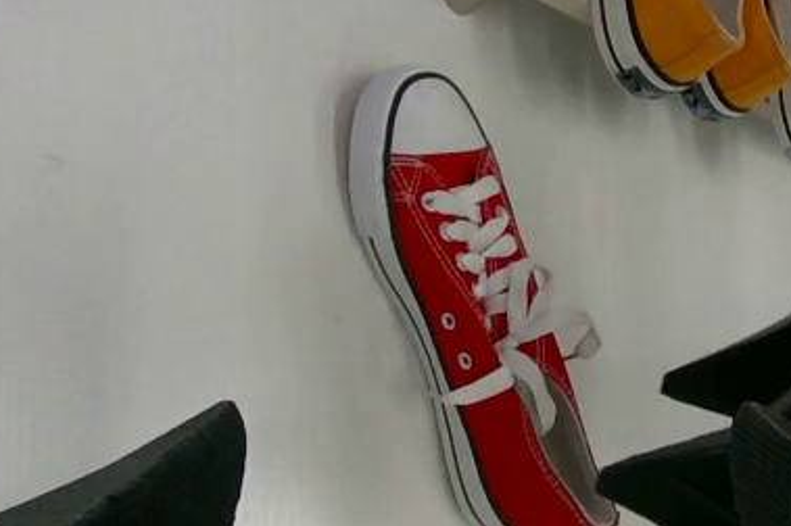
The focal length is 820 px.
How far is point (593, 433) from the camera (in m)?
0.506
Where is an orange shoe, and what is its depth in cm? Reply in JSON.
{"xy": [662, 19], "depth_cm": 43.5}
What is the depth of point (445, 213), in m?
0.404
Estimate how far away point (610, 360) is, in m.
0.528
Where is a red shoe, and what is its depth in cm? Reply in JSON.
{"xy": [435, 224], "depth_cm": 39.9}
